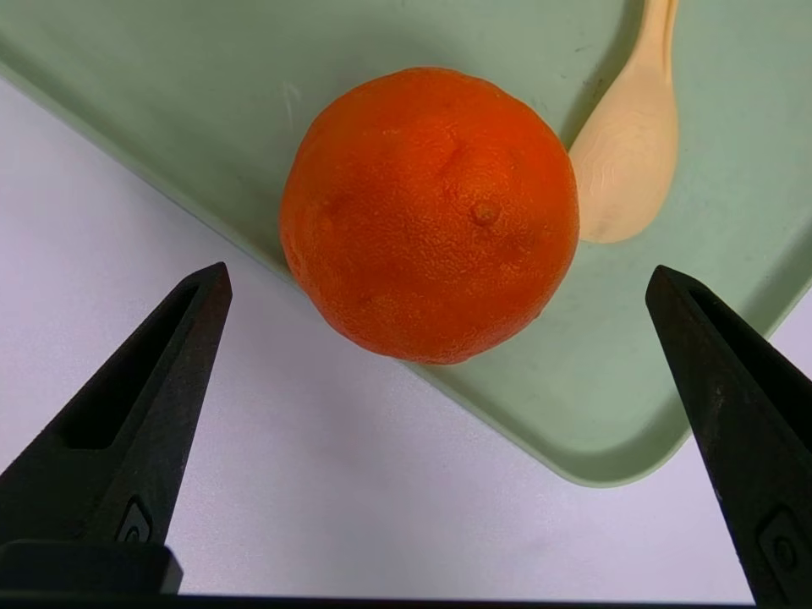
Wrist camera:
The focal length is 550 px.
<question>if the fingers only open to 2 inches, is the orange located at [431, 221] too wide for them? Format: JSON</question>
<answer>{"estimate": true}</answer>
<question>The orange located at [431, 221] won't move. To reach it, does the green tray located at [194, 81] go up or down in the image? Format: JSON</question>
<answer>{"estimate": "down"}</answer>
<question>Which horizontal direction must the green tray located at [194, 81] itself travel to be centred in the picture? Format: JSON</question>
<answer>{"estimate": "right"}</answer>
